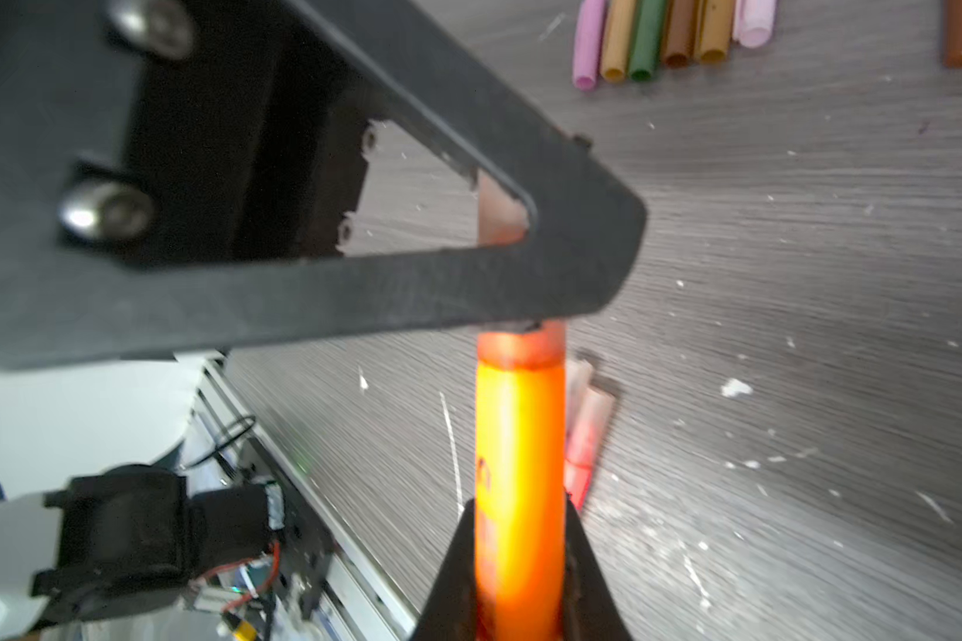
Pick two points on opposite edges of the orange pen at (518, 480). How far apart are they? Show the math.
Physical size ≈ 1.4 cm
Edge pixels: (476, 480), (562, 480)
Size in pixels = 562 - 476 = 86 px
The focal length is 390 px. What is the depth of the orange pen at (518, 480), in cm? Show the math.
Distance from the camera = focal length * physical size / size in pixels = 390 * 1.4 / 86 = 6.3 cm
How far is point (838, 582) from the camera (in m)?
0.139
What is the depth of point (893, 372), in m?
0.139
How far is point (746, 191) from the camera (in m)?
0.178
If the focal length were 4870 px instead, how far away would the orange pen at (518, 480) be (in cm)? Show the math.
Distance from the camera = focal length * physical size / size in pixels = 4870 * 1.4 / 86 = 79.3 cm
